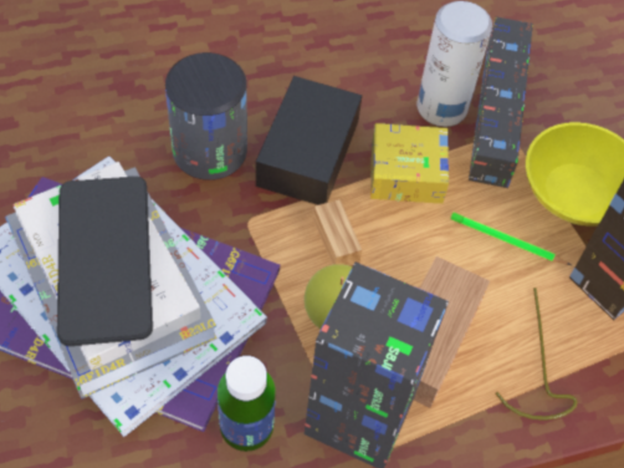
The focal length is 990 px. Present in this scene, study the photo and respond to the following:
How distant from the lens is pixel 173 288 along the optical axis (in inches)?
32.50

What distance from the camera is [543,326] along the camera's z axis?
2.971ft

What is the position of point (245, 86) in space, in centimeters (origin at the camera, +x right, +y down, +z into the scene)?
(-6.0, -13.4, 89.8)

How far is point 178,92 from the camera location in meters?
0.887

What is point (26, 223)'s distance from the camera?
0.850 m

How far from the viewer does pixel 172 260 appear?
839mm

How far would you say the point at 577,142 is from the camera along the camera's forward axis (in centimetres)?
99.4

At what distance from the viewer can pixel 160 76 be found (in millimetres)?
1036

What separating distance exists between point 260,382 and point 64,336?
0.165 metres

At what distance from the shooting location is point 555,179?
3.237 feet

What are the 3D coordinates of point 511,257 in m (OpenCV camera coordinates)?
(0.189, 0.022, 0.942)

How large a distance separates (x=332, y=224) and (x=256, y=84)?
8.02 inches

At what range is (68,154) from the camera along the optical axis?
97.9cm

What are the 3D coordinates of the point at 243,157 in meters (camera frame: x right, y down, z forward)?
(-0.068, -0.075, 0.971)
